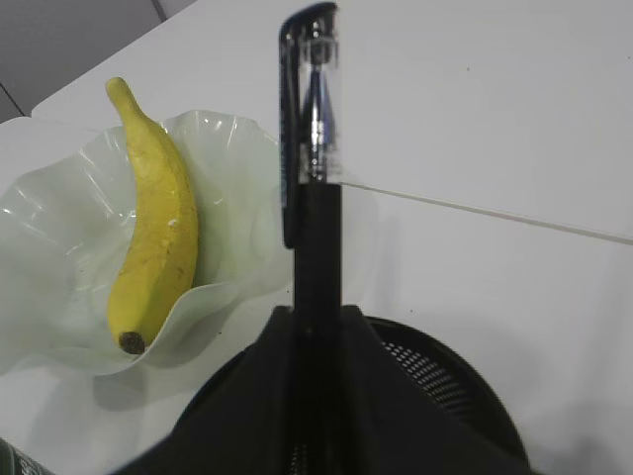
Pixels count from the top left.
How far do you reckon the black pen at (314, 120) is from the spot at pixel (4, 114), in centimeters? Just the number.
132.5
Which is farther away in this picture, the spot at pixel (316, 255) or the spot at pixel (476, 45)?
spot at pixel (476, 45)
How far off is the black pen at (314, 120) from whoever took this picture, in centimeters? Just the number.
10.5
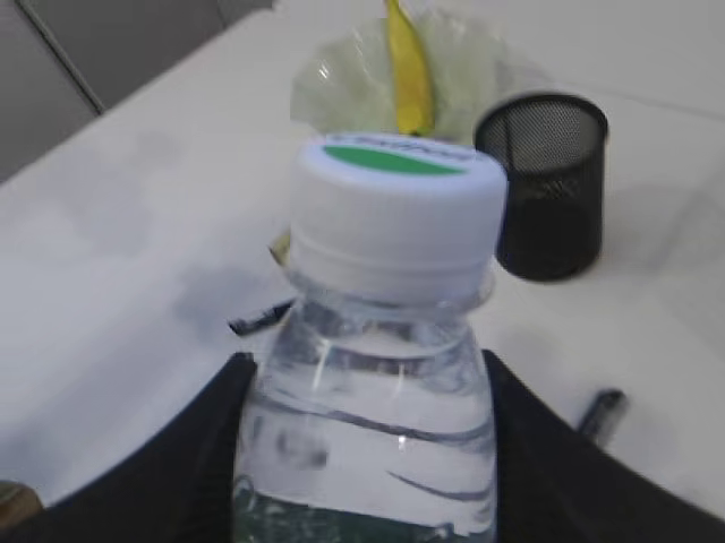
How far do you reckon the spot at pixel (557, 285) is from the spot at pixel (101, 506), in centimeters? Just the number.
38.6
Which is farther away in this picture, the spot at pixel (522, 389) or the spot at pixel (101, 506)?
spot at pixel (522, 389)
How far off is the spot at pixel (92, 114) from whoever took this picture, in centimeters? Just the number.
132.4
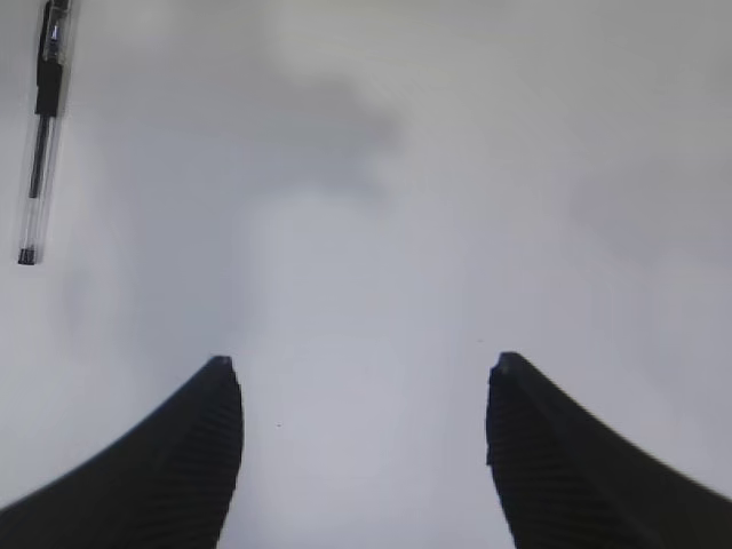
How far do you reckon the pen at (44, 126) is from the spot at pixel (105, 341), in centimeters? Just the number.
12.5
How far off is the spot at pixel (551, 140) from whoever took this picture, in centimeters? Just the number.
35.1
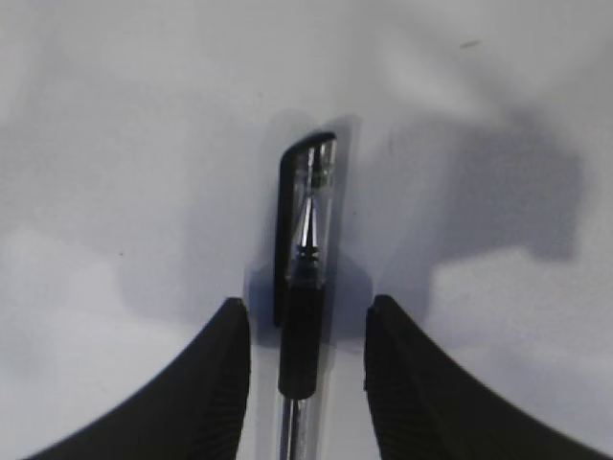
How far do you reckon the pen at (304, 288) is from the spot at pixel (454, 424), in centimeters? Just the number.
5.5
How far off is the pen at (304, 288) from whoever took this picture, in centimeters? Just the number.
11.7
